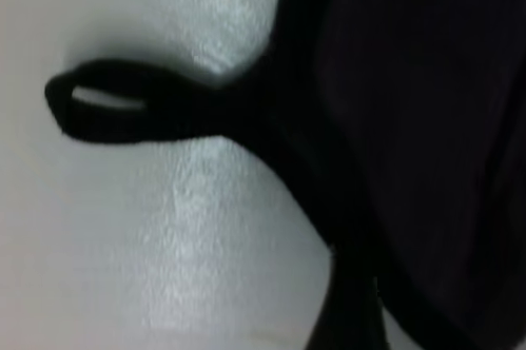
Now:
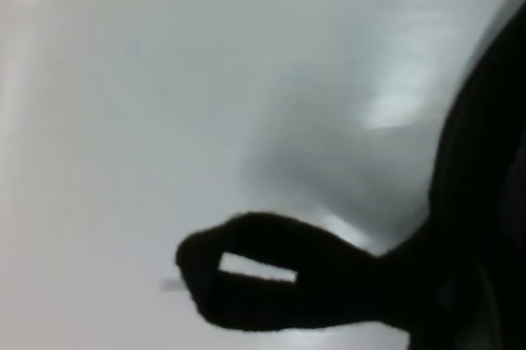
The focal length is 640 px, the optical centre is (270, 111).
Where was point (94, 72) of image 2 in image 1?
out of view
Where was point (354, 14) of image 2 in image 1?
out of view
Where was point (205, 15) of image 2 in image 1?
out of view
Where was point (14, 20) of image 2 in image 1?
out of view
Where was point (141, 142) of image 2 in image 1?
out of view
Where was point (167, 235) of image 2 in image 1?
out of view
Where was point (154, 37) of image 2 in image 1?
out of view
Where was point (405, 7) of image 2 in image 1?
out of view
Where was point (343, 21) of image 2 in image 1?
out of view
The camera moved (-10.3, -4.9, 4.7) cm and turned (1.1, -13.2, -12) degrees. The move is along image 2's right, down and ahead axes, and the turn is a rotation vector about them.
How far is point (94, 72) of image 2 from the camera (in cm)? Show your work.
Same point in image 1: out of view, so can't triangulate
Depth by eye ≈ 15.2 cm
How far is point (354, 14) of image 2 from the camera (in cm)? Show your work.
Same point in image 1: out of view, so can't triangulate
Depth by eye ≈ 13.6 cm
